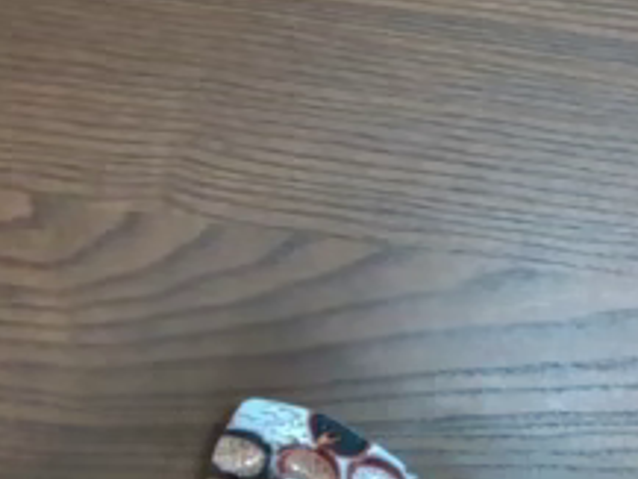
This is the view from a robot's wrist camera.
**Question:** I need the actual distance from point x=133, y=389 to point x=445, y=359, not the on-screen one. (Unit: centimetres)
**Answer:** ~11.3 centimetres

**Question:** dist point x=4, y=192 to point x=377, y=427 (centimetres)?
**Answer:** Around 16.2 centimetres, point to point.

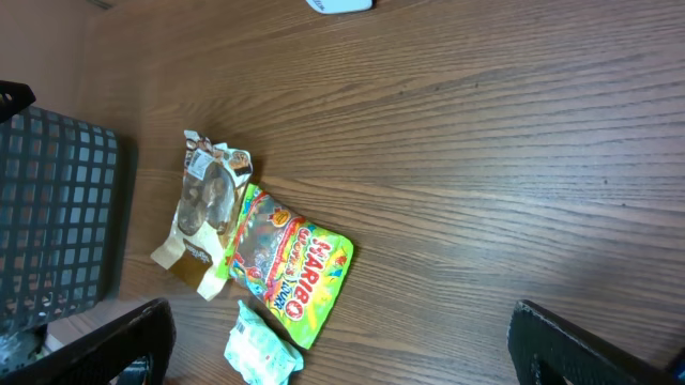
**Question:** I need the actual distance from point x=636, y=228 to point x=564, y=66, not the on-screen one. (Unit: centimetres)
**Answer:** ~14.6 centimetres

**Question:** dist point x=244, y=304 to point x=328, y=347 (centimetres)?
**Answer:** Around 13.1 centimetres, point to point.

